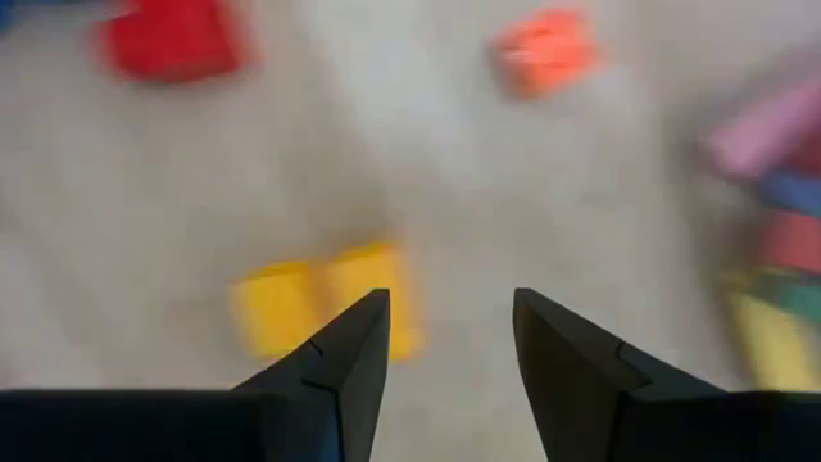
[request] Quick one: lateral offset from the jaws to the small blue block at (790, 190)? Use mm. Leave out the unit. Use signs: + is right.
[reply] +171
[request] Give me the depth of the red block at (790, 245). Use mm. Leave out the unit.
[reply] 190
[request] For this frame, decide whether the end effector is aligned with the orange block at (548, 46) to within 50 millimetres.
[reply] No.
[request] Project the fingertip-to-small blue block at (790, 190) vector onto the approach axis: how long is it? Use mm. Leave out the unit.
[reply] 97
[request] Determine the vertical component, in the gripper camera image, of the small blue block at (790, 190)'s offset from the gripper's pointing line. Use mm. Leave out the unit. Use signs: + is up.
[reply] +5
[request] Quick one: depth of the orange block at (548, 46)? Use mm. Leave out the unit.
[reply] 184
[request] side-to-side offset of the red block at (790, 245) from fingertips
Use mm. Leave out the unit. Count right as positive.
[reply] +164
